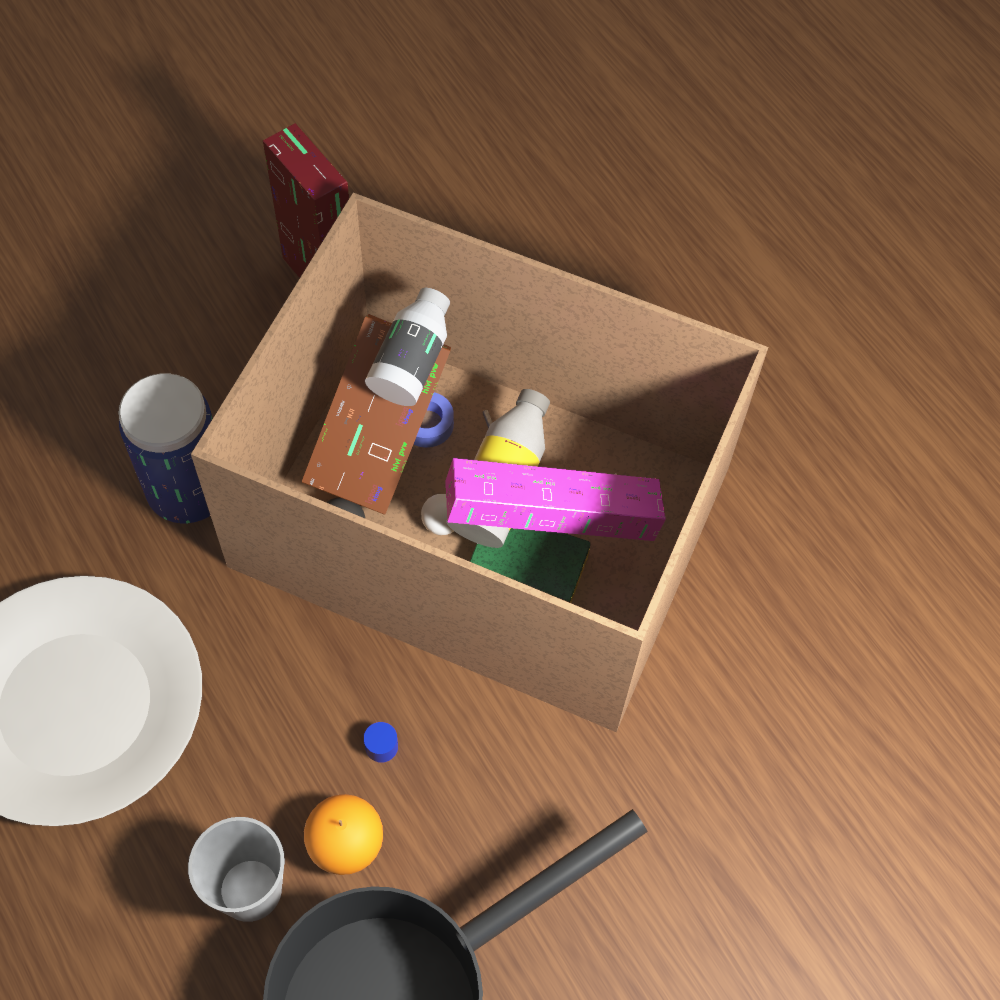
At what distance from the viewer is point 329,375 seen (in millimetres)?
1489

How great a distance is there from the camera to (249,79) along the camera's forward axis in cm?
171.9

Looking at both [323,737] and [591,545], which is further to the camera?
[591,545]

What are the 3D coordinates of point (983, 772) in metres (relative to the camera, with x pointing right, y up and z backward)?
(0.437, -0.246, -1.361)

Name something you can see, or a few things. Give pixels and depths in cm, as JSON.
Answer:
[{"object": "ball", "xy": [436, 515], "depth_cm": 142.4}, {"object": "bottle", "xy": [410, 349], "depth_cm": 133.9}]

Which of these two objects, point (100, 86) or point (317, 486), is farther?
point (100, 86)

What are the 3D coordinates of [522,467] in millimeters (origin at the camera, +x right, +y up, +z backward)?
(20, 29, -1363)

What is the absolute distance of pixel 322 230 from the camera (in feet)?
4.764

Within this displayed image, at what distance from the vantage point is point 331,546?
4.207 ft

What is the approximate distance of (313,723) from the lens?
136.7 cm

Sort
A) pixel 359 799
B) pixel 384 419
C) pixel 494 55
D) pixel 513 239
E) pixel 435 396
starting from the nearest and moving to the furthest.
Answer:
pixel 359 799, pixel 384 419, pixel 435 396, pixel 513 239, pixel 494 55

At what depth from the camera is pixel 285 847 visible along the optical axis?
1.315 m

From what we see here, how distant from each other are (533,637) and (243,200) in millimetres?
656

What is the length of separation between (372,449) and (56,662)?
0.350m

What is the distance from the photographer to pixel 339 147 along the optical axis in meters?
1.677

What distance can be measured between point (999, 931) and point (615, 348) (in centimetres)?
61.2

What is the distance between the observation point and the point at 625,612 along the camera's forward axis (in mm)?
1422

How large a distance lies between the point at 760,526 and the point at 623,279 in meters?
0.317
